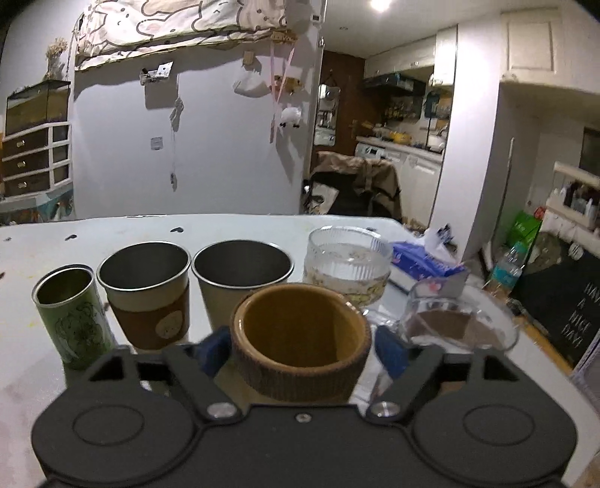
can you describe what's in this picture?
a black gripper is at a brown cup on a white table with several other cups and clear containers around it, and a kitchen is visible in the background.

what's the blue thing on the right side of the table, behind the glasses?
a blue packet of tissues or wipes

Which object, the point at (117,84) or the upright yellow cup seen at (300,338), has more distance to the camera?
The point at (117,84)

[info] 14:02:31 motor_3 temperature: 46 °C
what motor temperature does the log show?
the log shows motor_3 at 46 °c.

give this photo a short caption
gripper among cups on a white table

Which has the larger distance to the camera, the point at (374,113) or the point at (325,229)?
The point at (374,113)

